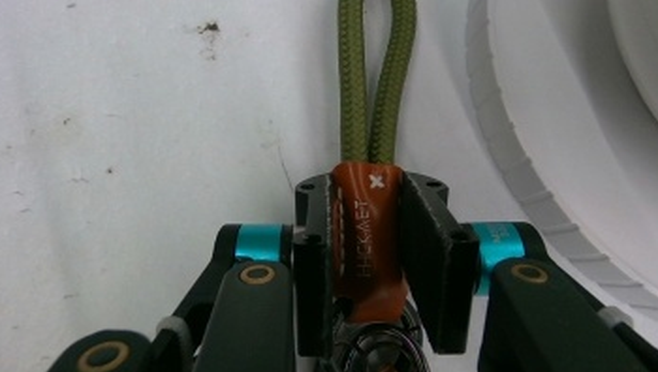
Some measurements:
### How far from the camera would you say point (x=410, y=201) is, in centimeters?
That's 8.4cm.

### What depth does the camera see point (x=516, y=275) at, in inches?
Depth: 2.6in.

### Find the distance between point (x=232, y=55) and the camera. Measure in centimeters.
Roughly 12.3cm.

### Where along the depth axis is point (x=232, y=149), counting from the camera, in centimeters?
Maybe 11.8cm.

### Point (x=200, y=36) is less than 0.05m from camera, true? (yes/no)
no

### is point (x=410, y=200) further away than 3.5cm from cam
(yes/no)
yes

